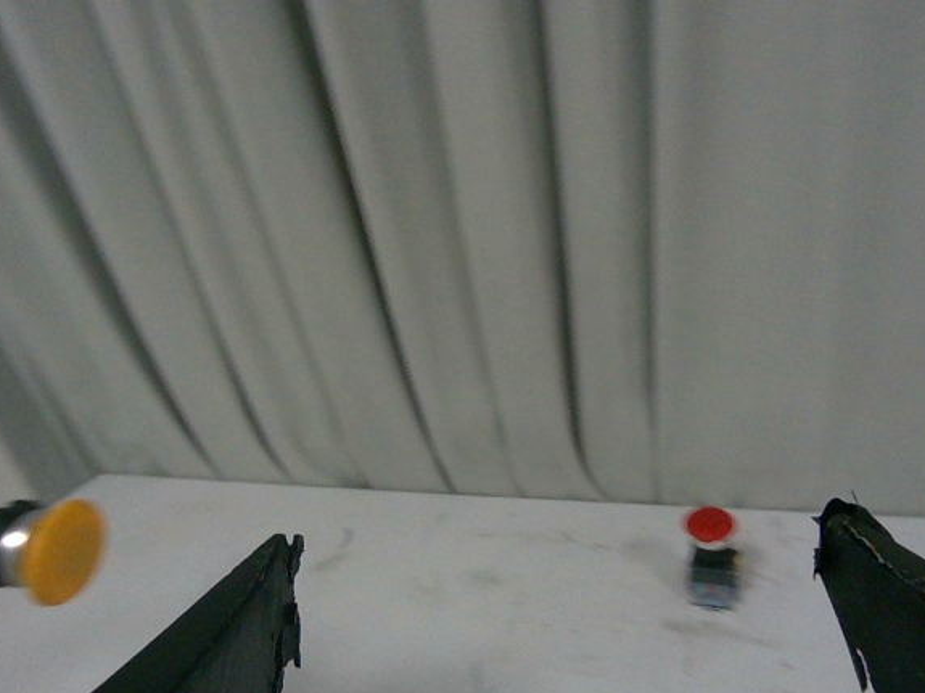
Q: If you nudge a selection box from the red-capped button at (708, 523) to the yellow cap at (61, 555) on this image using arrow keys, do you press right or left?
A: left
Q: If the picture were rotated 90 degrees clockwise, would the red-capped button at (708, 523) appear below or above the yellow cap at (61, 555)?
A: below
